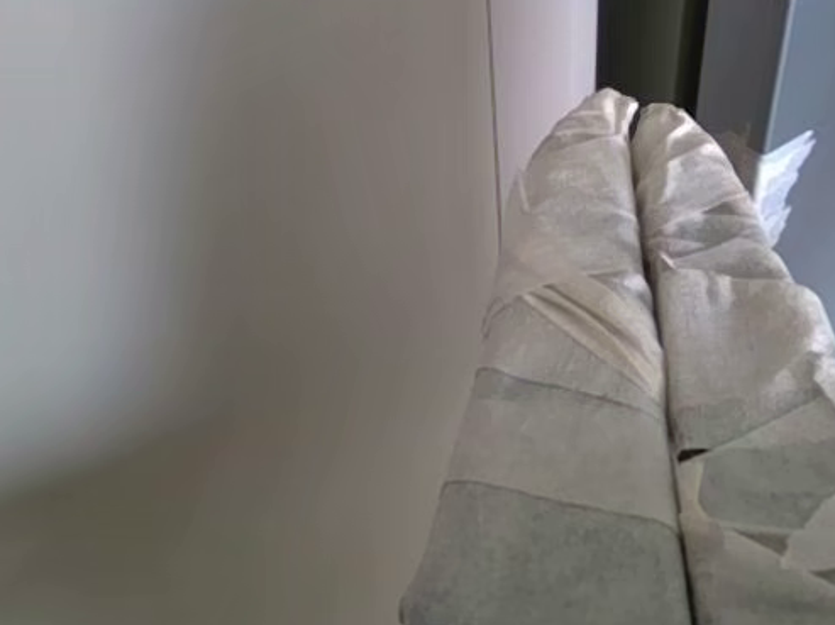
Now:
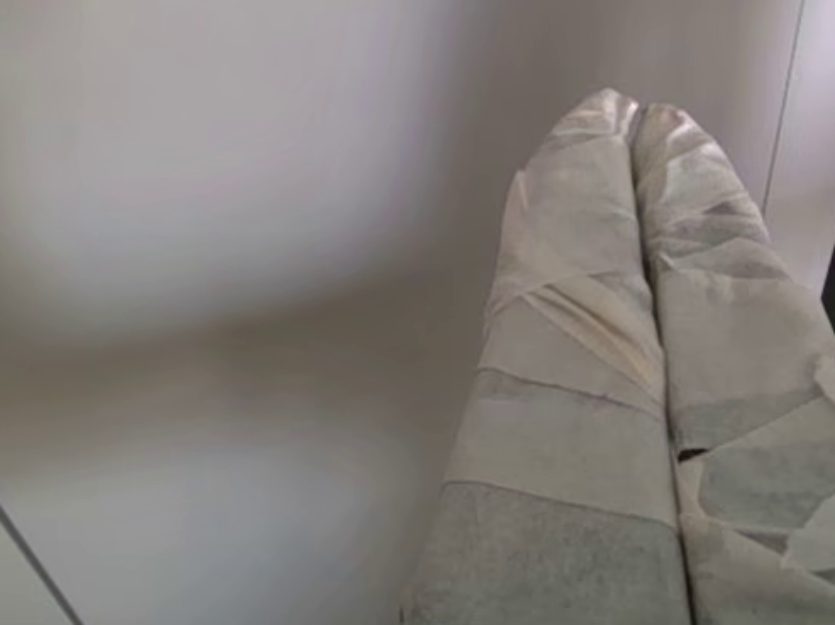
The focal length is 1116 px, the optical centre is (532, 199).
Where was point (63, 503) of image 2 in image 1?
out of view
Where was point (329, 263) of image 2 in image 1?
out of view
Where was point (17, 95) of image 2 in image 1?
out of view
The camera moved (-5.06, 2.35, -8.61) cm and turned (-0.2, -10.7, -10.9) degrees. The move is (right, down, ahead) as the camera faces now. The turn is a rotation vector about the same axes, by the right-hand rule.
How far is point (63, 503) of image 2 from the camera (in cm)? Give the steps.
Same point in image 1: out of view, so can't triangulate
Estimated depth ≈ 58.4 cm
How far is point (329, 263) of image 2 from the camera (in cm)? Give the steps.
Same point in image 1: out of view, so can't triangulate
Estimated depth ≈ 55.1 cm
